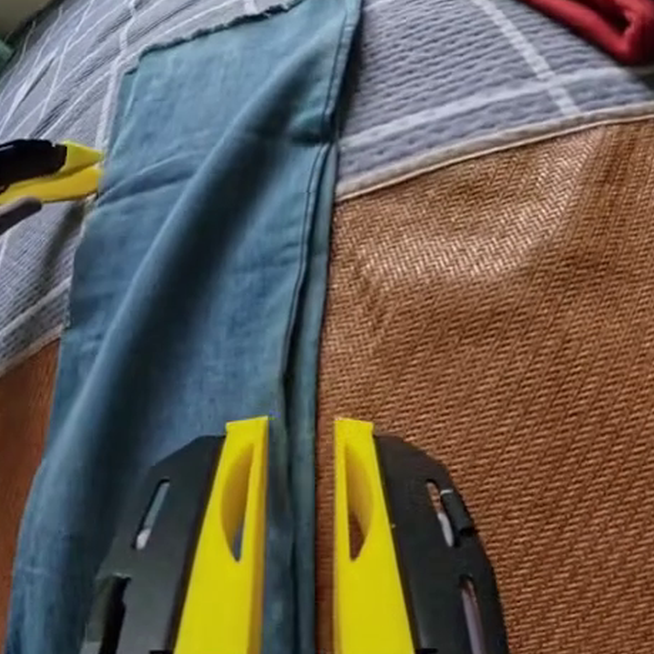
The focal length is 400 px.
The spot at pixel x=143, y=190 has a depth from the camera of 11.8 in.
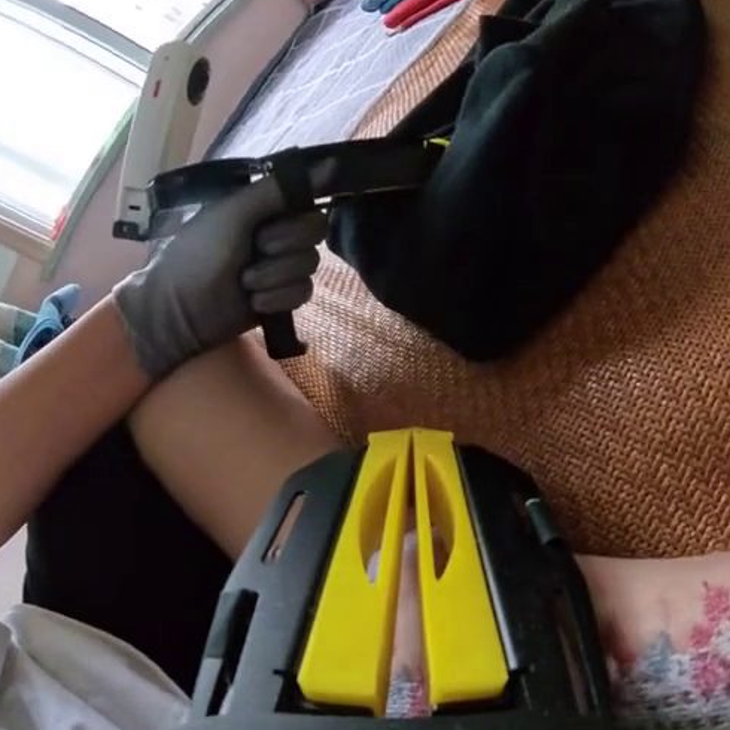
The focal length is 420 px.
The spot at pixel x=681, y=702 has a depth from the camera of 1.7 in.
